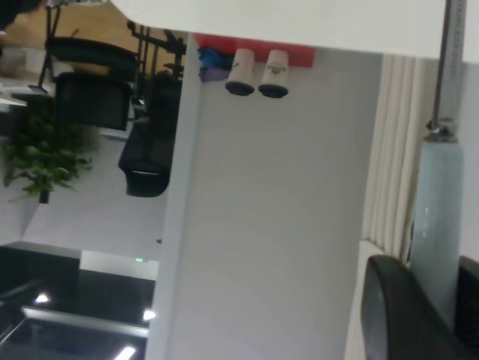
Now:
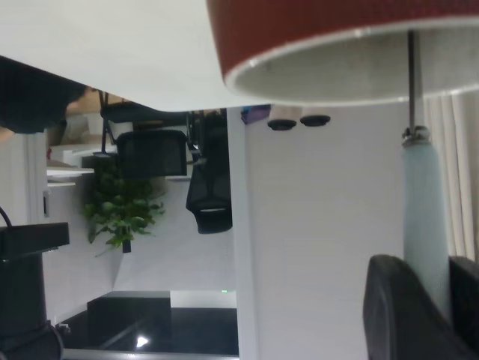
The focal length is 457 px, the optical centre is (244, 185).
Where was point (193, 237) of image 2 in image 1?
[118, 199]
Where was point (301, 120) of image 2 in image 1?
[260, 88]
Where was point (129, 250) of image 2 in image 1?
[46, 201]
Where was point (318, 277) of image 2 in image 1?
[246, 247]
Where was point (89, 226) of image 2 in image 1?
[6, 169]
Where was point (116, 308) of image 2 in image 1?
[21, 259]
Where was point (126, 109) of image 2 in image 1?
[73, 45]
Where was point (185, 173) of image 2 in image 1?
[124, 129]
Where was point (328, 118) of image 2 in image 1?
[286, 92]
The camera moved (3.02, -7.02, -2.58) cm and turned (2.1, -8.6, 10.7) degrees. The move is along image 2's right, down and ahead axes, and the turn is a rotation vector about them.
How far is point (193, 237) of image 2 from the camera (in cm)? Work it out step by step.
In image 1: (118, 199)
Lens distortion: small
Without the rotation = (118, 199) rotated by (-2.1, 8.6, -10.7) degrees = (195, 231)
Shift in y = 231 - 237 = -6 px, too small to triangulate
Estimated depth ≈ 545.8 cm
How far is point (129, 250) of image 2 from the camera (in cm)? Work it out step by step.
In image 1: (46, 201)
Lens distortion: small
Without the rotation = (46, 201) rotated by (-2.1, 8.6, -10.7) degrees = (130, 245)
Shift in y = 245 - 250 = -5 px, too small to triangulate
Estimated depth ≈ 590.6 cm
